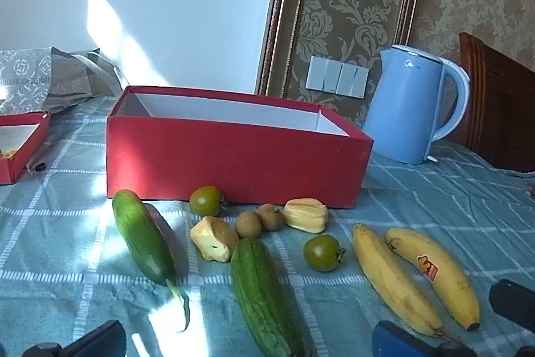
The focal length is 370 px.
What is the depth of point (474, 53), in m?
0.93
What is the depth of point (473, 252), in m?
0.44
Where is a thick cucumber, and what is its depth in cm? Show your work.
Pixel: (257, 289)
Opposite edges: (242, 313), (284, 297)
Size in the image = sqrt((284 - 242)^2 + (313 - 297)^2) = 45 px
Actual size: about 3.3 cm
Distance = focal length * actual size / size in the image = 370 * 3.3 / 45 = 27.1 cm
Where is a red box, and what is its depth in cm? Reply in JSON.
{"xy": [171, 141], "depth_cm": 37.6}
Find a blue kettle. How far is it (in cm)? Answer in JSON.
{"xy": [402, 121], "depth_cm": 67.7}
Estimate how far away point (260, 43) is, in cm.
90.1
